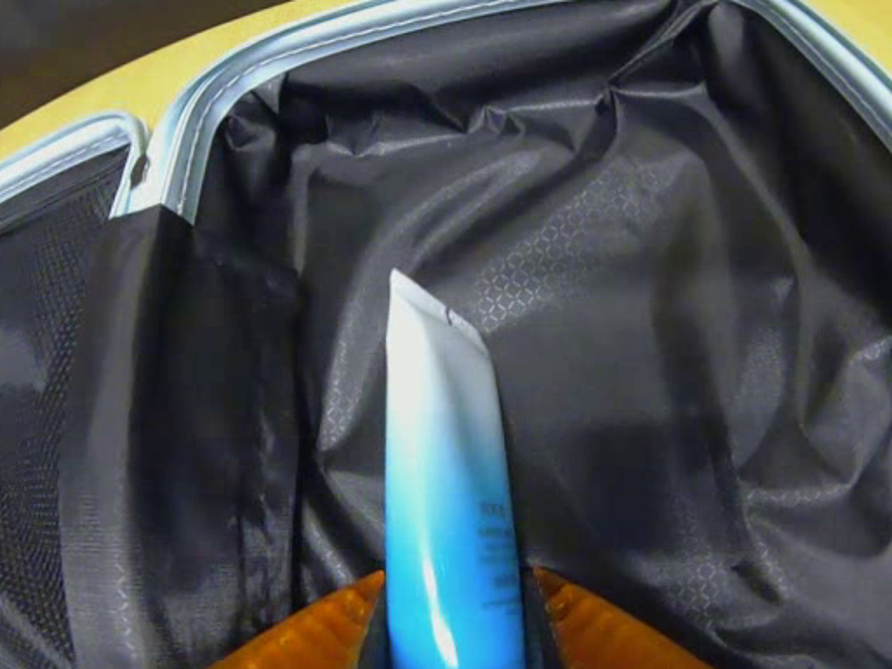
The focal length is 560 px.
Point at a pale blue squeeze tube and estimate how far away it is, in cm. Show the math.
Position in the image: (447, 499)
Edge pixels: (384, 513), (511, 509)
Size in pixels = √((511 − 384)² + (513 − 509)²) = 127 px
Real size ≈ 3.0 cm
Depth = focal length × real size ÷ size in pixels = 560 × 3.0 ÷ 127 = 13.2 cm
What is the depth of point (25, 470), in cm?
15.3
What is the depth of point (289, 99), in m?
0.191
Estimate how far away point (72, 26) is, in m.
0.265
